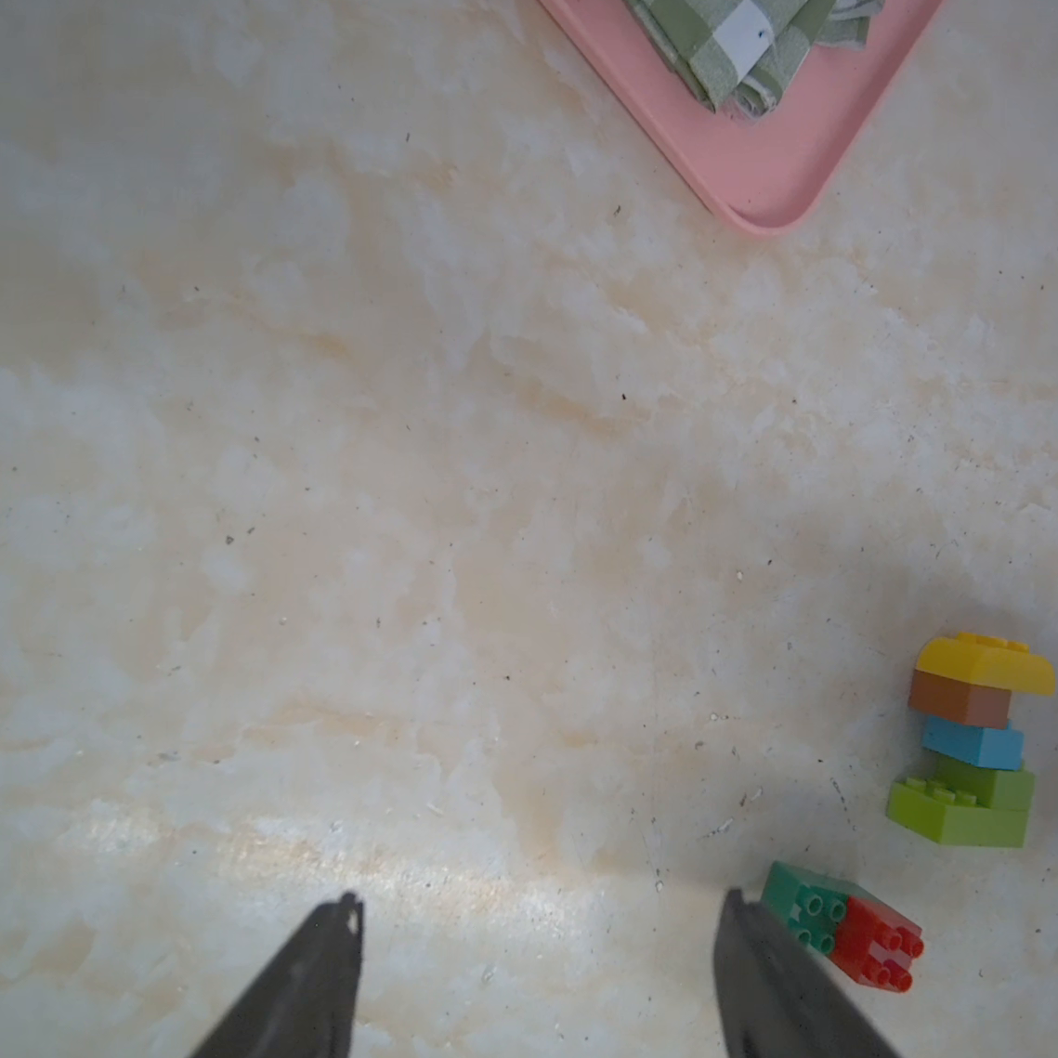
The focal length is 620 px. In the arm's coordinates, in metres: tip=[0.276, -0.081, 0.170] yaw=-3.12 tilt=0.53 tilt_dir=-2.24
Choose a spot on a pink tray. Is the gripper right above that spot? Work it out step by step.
Pink tray: at (767, 172)
Spot straight below the gripper: (381, 679)
Gap right in the picture ≈ 0.166 m
Gap up in the picture ≈ 0.199 m
Picture right, in the arm's axes = (cos(yaw), sin(yaw)) = (cos(-3.12), sin(-3.12)) = (-1.000, -0.022)
Picture up, in the arm's axes = (-sin(yaw), cos(yaw)) = (0.022, -1.000)
Move = gap right · picture right + gap up · picture up = 0.166 · (-1.000, -0.022) + 0.199 · (0.022, -1.000) = (-0.162, -0.203) m
New position = tip + move = (0.276, -0.081) + (-0.162, -0.203) = (0.114, -0.284) m
Length of the move = √((-0.162)² + (-0.203)²) = 0.260 m
Lined up (within 0.02 m)? 0.260 ≥ 0.02, so no
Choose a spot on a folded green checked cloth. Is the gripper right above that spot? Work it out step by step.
Folded green checked cloth: at (739, 36)
Spot straight below the gripper: (381, 679)
Gap right in the picture ≈ 0.140 m
Gap up in the picture ≈ 0.237 m
Picture right, in the arm's axes = (cos(yaw), sin(yaw)) = (cos(-3.12), sin(-3.12)) = (-1.000, -0.022)
Picture up, in the arm's axes = (-sin(yaw), cos(yaw)) = (0.022, -1.000)
Move = gap right · picture right + gap up · picture up = 0.140 · (-1.000, -0.022) + 0.237 · (0.022, -1.000) = (-0.135, -0.240) m
New position = tip + move = (0.276, -0.081) + (-0.135, -0.240) = (0.141, -0.321) m
Length of the move = √((-0.135)² + (-0.240)²) = 0.275 m
Lined up (within 0.02 m)? 0.275 ≥ 0.02, so no
